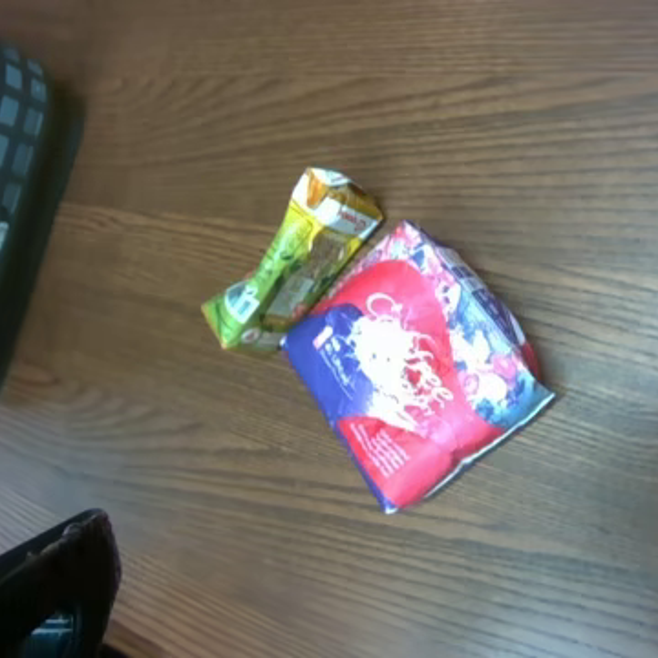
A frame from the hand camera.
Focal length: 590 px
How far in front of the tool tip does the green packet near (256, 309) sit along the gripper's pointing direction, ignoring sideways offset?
That'd be 11.3 in.
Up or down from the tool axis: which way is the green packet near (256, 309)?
It's down.
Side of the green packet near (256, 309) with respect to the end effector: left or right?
I'm going with left.
